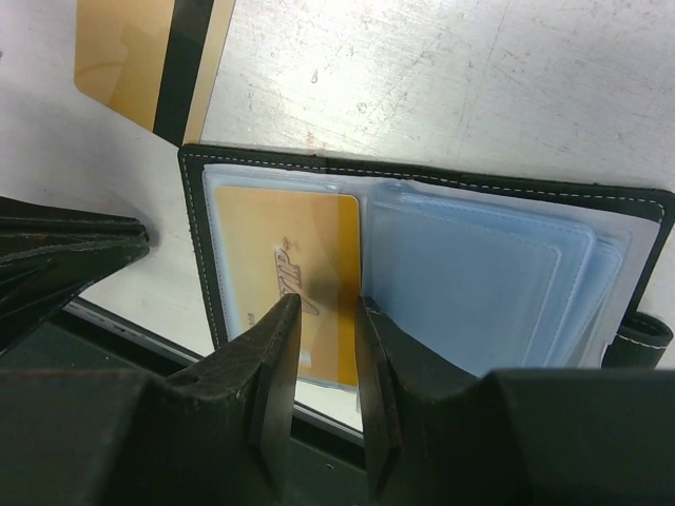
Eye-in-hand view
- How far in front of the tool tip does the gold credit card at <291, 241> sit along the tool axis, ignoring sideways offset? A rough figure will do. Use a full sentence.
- Looking down the gripper's axis, the fingertips are behind the gold credit card at <291, 241> by 19 millimetres.
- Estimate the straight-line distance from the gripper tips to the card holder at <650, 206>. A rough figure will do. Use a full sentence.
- Right now, the card holder at <650, 206> is 102 millimetres from the gripper tips.
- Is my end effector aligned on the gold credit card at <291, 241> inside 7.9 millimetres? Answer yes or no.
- no
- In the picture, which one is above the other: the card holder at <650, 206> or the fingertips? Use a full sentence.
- In the picture, the card holder at <650, 206> is above the fingertips.
